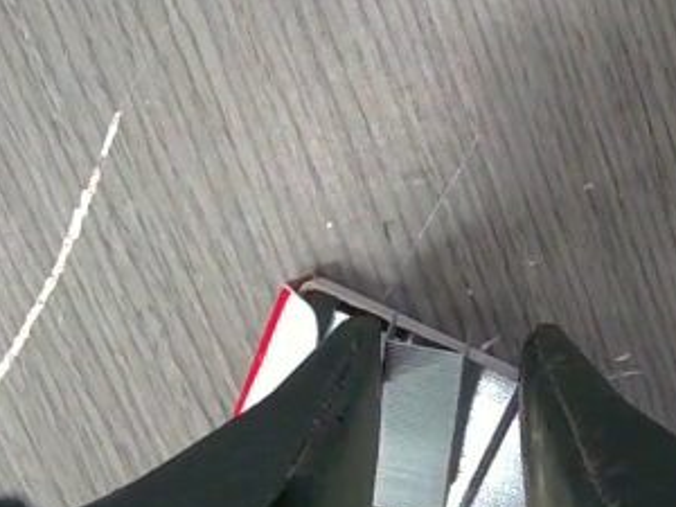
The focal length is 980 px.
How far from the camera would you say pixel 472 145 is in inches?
6.06

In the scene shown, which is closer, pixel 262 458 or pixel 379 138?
pixel 262 458

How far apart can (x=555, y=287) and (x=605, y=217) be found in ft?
0.047

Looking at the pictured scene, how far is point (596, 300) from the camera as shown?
155mm

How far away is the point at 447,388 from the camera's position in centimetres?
16.1

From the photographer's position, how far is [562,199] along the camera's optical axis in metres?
0.152

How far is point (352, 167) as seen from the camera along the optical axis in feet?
0.528

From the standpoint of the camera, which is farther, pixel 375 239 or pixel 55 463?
pixel 55 463

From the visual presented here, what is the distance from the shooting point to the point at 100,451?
191 mm

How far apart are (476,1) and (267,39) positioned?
35 mm

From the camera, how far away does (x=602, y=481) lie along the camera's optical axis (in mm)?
83

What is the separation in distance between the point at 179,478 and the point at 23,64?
0.107 m

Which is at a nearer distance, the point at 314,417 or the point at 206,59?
the point at 314,417

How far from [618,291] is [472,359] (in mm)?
27

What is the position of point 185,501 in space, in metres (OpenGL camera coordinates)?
(-0.012, -0.020, -0.082)

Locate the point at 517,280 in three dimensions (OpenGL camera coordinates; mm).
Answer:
(30, -4, -158)

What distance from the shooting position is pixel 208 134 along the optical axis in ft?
0.548
